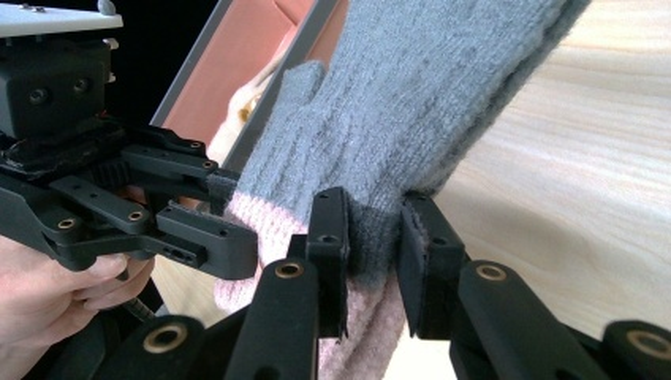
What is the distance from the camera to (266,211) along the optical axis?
5.03 inches

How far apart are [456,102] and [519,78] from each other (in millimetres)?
18

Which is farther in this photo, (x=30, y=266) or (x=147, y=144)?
(x=147, y=144)

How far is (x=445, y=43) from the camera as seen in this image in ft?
0.34

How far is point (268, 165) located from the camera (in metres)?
0.14

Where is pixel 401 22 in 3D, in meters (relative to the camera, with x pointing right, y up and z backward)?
(0.024, 0.060, -0.123)

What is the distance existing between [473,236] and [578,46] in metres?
0.14

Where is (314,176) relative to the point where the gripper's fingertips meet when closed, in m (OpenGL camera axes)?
(-0.016, 0.011, -0.009)

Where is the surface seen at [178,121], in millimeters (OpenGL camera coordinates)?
(-181, 79, -396)

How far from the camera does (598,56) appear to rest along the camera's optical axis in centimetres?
20.7

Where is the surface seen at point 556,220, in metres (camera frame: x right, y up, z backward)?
(0.123, -0.017, -0.190)

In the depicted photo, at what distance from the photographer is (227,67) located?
410mm

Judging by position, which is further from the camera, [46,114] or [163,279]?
[163,279]

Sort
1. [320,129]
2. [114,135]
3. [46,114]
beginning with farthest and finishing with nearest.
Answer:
[114,135], [46,114], [320,129]

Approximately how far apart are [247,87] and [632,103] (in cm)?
31.4

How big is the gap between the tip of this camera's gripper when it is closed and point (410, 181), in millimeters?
21

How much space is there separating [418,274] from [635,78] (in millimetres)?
205

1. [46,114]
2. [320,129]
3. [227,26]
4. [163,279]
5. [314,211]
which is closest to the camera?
[314,211]

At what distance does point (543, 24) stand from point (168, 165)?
164 millimetres

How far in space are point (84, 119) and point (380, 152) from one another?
15.9cm

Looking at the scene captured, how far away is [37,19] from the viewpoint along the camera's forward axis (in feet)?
0.46

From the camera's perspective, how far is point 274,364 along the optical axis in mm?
47

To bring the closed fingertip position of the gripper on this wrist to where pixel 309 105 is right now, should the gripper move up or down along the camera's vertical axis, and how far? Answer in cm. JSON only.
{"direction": "up", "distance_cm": 4.3}

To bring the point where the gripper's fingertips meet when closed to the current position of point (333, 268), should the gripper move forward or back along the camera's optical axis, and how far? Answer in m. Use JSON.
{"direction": "back", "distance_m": 0.039}

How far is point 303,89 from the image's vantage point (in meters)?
0.15

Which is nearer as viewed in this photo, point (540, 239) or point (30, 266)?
point (30, 266)

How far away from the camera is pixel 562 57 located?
0.721ft
